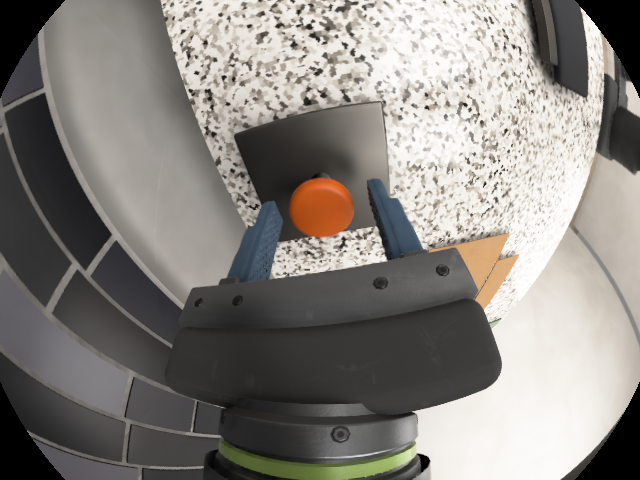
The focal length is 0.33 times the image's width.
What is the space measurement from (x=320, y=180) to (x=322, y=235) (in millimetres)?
40

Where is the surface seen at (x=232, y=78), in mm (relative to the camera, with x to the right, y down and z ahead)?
(-67, -124, 119)

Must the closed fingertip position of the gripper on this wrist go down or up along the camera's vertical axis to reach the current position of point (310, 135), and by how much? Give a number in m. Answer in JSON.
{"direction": "up", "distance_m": 0.051}

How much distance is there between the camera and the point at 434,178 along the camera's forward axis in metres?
0.18

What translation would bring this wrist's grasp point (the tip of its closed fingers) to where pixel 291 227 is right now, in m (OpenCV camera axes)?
(-0.030, 0.016, 0.055)

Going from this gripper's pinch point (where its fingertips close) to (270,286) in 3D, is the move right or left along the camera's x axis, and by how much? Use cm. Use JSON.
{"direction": "left", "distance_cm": 1.9}

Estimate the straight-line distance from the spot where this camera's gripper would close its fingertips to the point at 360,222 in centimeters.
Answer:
6.5

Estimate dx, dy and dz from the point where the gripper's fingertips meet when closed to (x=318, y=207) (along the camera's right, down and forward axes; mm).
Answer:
(-2, 8, -18)

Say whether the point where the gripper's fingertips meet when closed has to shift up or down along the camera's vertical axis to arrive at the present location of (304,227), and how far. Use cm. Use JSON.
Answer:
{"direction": "down", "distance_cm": 2.0}

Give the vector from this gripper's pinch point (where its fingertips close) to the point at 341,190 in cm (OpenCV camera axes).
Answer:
(1.2, -0.2, -2.4)

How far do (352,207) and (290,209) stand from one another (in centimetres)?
4.1

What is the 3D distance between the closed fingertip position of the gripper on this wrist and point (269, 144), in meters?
0.06

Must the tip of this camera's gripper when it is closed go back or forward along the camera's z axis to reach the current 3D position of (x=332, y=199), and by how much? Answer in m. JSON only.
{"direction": "back", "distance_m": 0.022}

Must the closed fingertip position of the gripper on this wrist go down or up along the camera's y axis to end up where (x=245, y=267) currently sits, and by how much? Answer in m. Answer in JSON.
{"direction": "down", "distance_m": 0.043}

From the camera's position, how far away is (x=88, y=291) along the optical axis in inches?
5.81

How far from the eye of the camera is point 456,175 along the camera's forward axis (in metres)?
0.17

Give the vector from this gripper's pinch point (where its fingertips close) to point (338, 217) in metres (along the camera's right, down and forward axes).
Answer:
(0.011, 0.013, -0.012)

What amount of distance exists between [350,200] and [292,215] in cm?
3.9

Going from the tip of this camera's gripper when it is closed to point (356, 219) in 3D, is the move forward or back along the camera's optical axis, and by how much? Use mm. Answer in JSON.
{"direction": "forward", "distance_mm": 49}

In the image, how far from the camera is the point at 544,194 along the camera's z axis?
17.4cm
